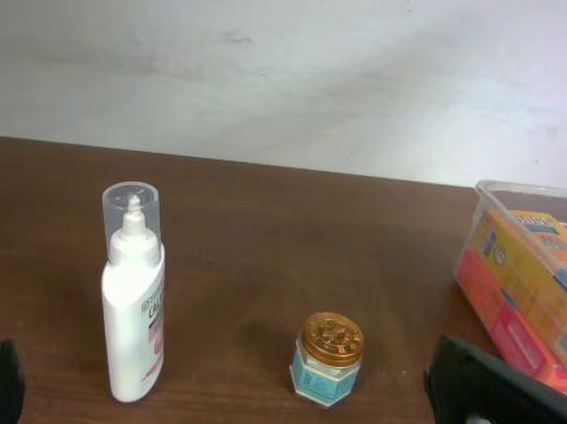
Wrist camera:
If the white bottle seen at x=134, y=269 slid a bit leftward in the camera's view, would the room between it and the gripper become smaller or larger? -> larger
Does the right side of the frame lie nearer to the white bottle seen at x=134, y=269 than the left side does? -> no
